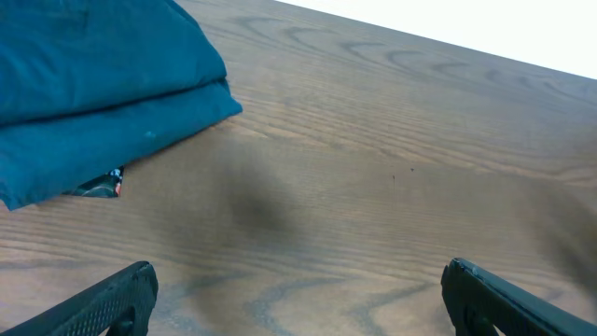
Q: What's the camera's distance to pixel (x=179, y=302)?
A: 28.6 cm
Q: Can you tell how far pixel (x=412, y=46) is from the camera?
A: 62.8 cm
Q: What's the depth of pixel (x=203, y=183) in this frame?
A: 35.7 cm
